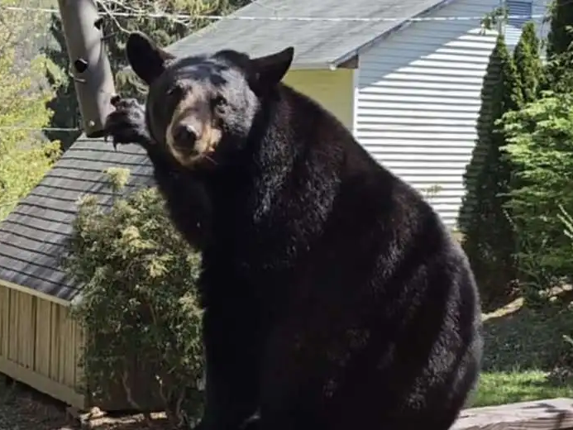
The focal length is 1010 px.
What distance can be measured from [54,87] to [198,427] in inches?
610

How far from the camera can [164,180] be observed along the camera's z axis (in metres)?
1.92

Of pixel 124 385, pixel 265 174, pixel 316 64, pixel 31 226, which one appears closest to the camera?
pixel 265 174

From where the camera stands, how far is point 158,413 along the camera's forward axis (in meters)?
7.85

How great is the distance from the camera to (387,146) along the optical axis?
12568 millimetres

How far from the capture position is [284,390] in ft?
5.94

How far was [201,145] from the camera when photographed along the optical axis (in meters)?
1.70

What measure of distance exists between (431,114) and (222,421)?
441 inches

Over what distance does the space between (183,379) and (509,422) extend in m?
4.95

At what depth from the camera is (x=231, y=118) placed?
71.1 inches

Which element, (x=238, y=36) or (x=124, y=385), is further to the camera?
(x=238, y=36)

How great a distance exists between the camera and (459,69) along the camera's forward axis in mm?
12956

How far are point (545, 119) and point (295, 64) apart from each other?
112 inches

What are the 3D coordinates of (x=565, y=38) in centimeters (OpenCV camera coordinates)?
(309, -196, 1115)

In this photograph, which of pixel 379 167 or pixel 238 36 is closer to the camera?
pixel 379 167

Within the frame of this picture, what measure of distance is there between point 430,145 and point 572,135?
3.44 meters

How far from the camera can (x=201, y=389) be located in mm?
6974

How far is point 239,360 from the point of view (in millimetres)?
1958

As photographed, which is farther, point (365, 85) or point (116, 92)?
point (365, 85)

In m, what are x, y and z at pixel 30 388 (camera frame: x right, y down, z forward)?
(-2.38, 1.61, 9.36)

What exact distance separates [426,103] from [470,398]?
35.9ft

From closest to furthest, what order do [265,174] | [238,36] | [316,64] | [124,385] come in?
[265,174], [124,385], [316,64], [238,36]

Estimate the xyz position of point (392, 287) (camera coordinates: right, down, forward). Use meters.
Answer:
(0.20, 0.14, 1.89)
